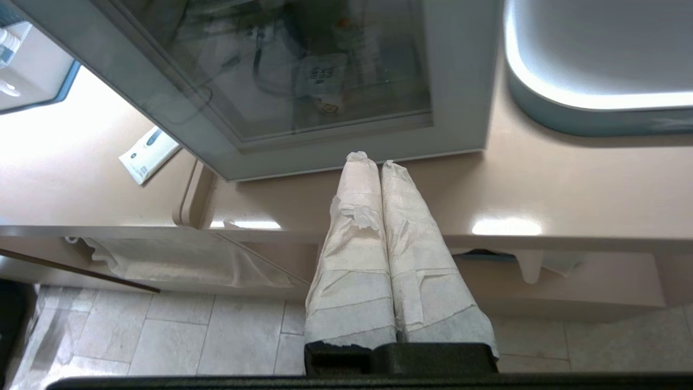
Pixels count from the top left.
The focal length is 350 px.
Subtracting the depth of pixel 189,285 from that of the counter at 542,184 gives -77.0 cm.
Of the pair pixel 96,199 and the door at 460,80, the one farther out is pixel 96,199.
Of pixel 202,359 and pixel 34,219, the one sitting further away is pixel 202,359.
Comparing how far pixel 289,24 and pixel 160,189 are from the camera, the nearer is pixel 289,24.
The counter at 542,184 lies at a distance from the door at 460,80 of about 17.9 cm.
